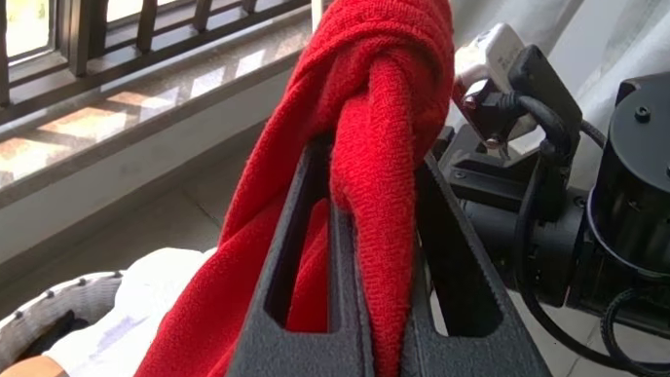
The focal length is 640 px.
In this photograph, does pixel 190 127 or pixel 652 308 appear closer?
pixel 652 308

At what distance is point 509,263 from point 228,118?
1.04 metres

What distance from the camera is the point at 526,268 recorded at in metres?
0.30

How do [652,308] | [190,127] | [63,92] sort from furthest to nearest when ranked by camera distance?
[190,127], [63,92], [652,308]

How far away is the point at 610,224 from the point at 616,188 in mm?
22

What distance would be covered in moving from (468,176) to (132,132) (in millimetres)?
827

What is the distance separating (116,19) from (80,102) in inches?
6.23

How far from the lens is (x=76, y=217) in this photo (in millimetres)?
1090

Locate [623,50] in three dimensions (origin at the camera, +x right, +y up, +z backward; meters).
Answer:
(0.355, 0.171, -0.788)

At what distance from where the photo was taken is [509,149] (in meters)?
0.30

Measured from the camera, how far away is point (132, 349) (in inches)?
28.05

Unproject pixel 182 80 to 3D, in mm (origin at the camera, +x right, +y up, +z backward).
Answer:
(-278, 198, -1139)

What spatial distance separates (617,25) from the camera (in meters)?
0.80

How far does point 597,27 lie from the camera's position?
0.89m

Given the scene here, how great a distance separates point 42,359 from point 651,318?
0.61 meters

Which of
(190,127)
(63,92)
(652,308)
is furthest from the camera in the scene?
(190,127)

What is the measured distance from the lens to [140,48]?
3.471ft

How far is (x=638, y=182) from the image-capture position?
233 millimetres

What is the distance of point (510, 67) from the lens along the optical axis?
0.27 metres

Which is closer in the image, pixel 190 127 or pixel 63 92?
pixel 63 92

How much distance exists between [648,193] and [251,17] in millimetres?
1098

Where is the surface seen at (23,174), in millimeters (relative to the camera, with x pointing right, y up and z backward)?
(-448, 20, -891)

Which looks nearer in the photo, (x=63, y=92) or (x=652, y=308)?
(x=652, y=308)
